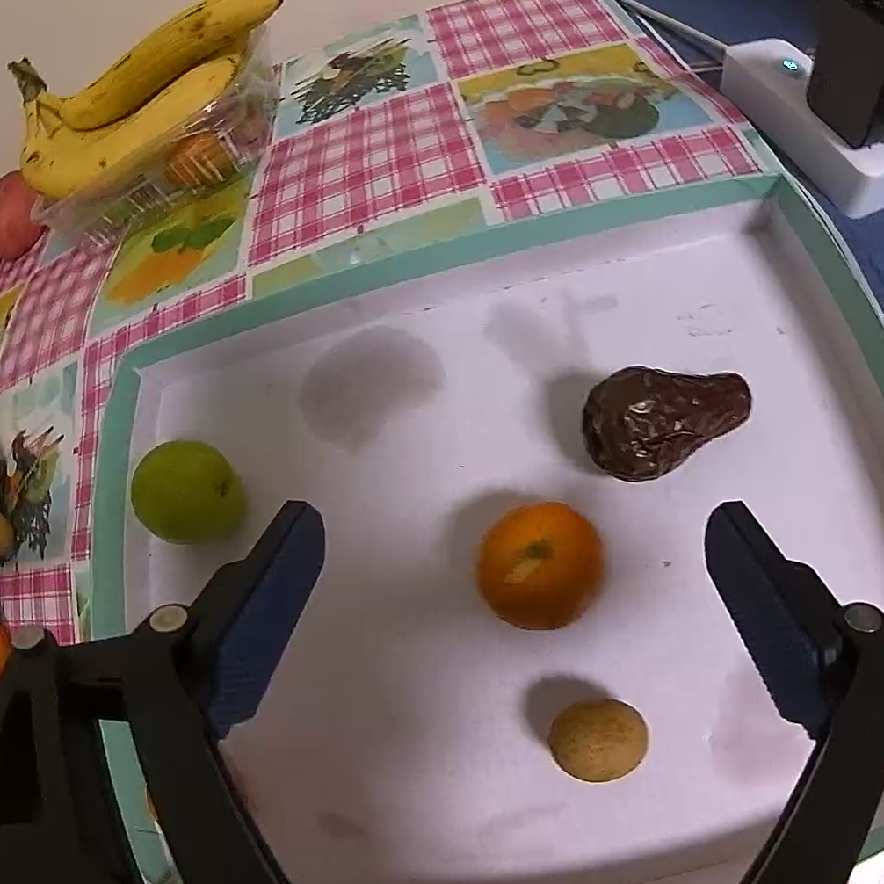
true width of the dark wrinkled avocado located at <659, 423>:
2.9 cm.
camera proximity the white tray located at <690, 286> vs the green apple located at <189, 493>:
The green apple.
the small yellow fruit located at <597, 739> depth from viewpoint:
11.3 cm.
point-to-point distance the green apple located at <189, 493>–the white tray located at <690, 286>:
19.4 cm.
